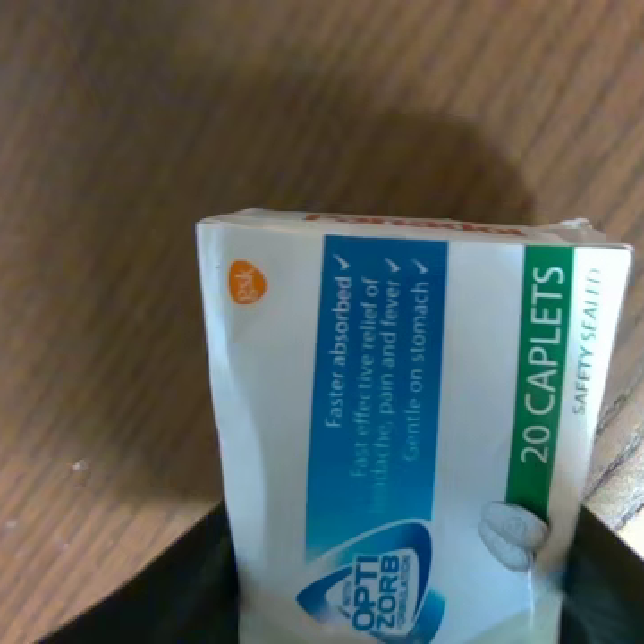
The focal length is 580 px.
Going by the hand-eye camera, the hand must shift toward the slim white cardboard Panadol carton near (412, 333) up.
